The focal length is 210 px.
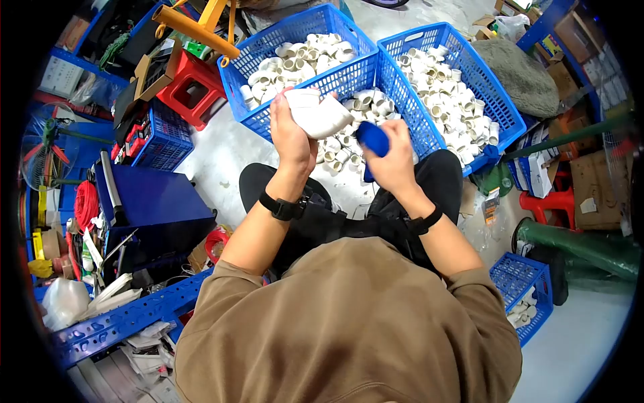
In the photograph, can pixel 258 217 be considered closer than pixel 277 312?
No

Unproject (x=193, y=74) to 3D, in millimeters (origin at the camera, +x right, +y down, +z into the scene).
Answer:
(-817, -724, 836)

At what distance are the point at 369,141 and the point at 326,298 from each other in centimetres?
25.8

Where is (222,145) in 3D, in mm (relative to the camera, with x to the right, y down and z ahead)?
(-747, -361, 1228)

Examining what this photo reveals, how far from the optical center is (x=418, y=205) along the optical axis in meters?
0.35

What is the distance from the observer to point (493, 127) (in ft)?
2.60

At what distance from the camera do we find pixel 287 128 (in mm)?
279

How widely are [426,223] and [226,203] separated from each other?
120.1 centimetres

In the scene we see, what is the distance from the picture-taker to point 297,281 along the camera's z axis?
0.31 m

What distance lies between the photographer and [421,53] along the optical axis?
0.86 m

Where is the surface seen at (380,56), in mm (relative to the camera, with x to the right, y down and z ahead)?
(223, -669, 790)

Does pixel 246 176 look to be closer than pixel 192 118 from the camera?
Yes

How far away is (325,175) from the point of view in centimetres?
113.7

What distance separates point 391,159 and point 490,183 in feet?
3.81

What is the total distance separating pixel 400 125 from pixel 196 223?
1.35 meters

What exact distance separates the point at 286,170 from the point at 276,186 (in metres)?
0.03

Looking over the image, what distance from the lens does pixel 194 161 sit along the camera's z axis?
1.23m

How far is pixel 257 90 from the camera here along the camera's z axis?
3.135ft

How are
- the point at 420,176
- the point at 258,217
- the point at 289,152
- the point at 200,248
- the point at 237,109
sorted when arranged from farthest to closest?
the point at 200,248, the point at 237,109, the point at 420,176, the point at 258,217, the point at 289,152

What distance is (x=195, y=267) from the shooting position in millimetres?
1061

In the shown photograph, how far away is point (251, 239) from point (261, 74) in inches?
38.04

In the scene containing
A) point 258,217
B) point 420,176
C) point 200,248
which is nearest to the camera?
point 258,217

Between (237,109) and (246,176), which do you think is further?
(237,109)
